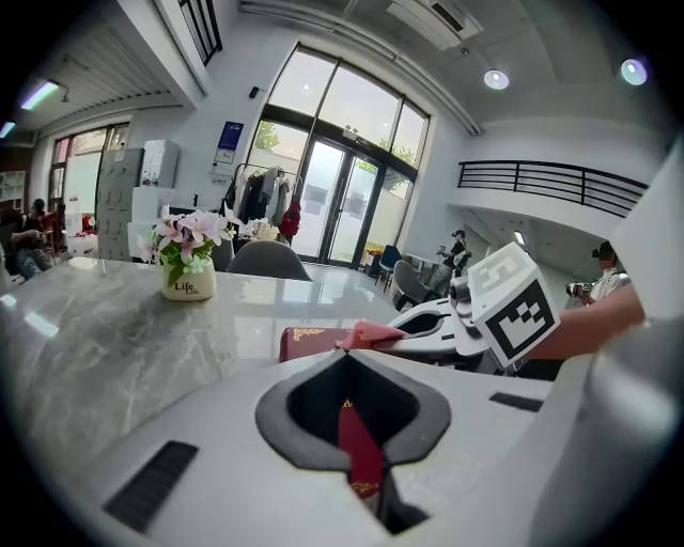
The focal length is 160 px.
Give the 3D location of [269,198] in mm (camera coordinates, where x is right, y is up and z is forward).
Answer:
(-1082, 1096, 2155)

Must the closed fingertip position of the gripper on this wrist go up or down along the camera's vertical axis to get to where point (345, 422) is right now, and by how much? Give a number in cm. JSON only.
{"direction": "down", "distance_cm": 10.0}

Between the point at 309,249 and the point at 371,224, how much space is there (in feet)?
4.766

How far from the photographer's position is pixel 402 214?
3.648 m

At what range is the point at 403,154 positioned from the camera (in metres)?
3.152

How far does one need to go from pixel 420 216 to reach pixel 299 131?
3075 mm

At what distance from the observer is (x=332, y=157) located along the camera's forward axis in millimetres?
2729

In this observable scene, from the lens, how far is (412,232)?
3487 millimetres

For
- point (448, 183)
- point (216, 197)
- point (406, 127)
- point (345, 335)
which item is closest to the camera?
point (345, 335)

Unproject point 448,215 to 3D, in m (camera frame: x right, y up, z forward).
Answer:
(2.787, 1.502, 3.706)

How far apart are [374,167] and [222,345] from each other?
12.458 ft

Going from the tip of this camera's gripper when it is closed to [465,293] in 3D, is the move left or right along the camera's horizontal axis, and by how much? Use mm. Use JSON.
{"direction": "right", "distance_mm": 120}

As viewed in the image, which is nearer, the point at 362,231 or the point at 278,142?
the point at 278,142

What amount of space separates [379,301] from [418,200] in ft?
11.799

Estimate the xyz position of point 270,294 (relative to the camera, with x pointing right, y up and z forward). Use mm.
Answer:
(-190, -59, 403)

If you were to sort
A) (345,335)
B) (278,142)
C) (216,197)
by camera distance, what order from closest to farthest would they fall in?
(345,335) → (216,197) → (278,142)

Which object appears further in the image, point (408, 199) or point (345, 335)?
point (408, 199)

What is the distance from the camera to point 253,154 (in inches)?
87.27

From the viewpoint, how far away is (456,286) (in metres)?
0.149

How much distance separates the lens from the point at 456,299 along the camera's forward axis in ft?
0.493

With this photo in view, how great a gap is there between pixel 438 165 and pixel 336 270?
11.703ft

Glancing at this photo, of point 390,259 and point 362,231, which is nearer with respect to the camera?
point 390,259

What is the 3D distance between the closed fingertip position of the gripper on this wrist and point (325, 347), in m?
0.126

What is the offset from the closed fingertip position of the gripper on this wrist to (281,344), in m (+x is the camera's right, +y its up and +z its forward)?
(-0.103, -0.060, 0.120)

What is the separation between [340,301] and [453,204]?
459.4cm

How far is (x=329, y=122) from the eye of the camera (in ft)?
7.832

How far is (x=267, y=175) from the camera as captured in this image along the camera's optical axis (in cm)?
207.9
